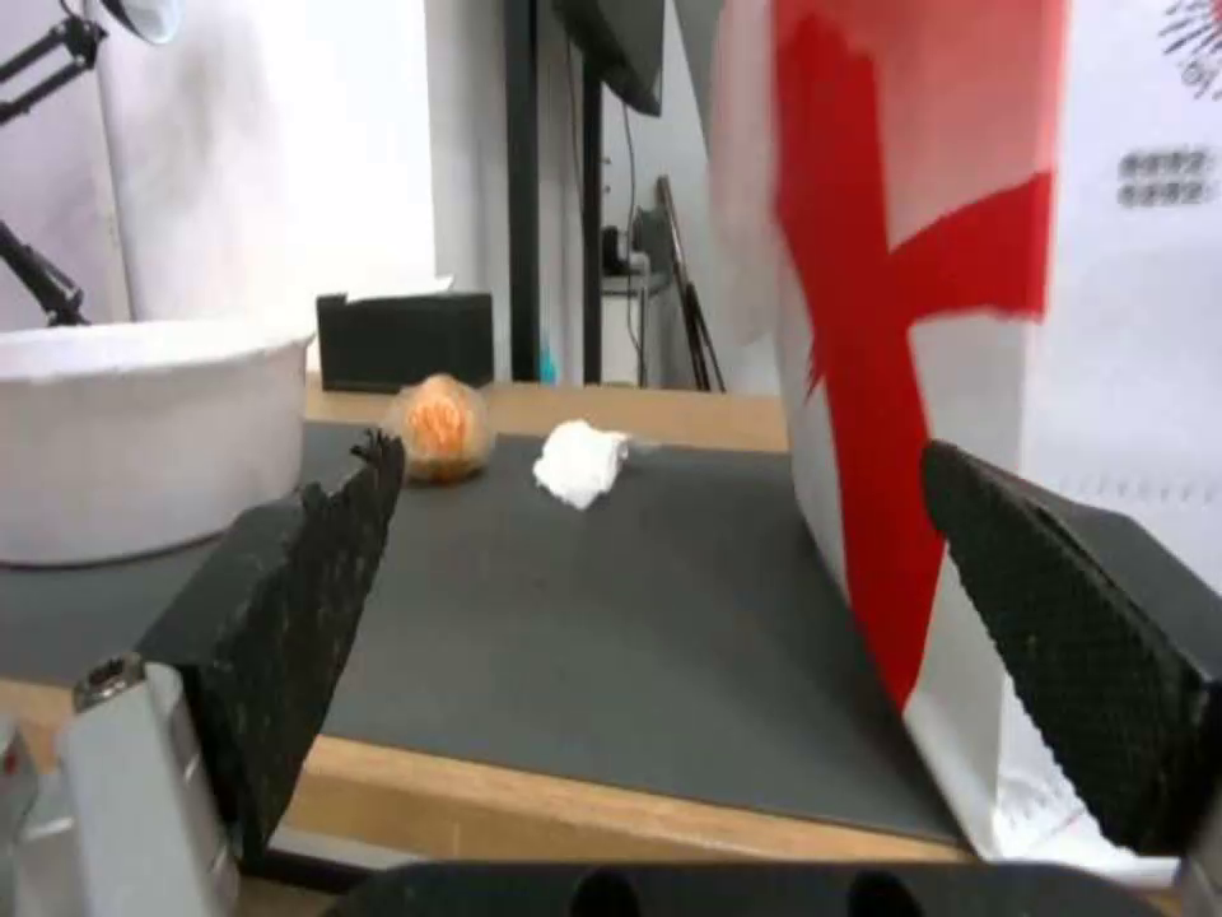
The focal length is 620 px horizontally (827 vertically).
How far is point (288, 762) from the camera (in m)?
0.084
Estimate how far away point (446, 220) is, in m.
0.930
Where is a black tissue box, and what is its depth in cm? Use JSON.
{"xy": [379, 345], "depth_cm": 78.9}
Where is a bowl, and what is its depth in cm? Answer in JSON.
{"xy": [147, 431], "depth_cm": 35.8}
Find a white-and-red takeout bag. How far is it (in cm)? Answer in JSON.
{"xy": [969, 208], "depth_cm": 17.8}
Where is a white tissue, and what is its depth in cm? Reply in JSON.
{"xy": [579, 462], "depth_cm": 50.6}
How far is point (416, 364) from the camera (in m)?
0.789
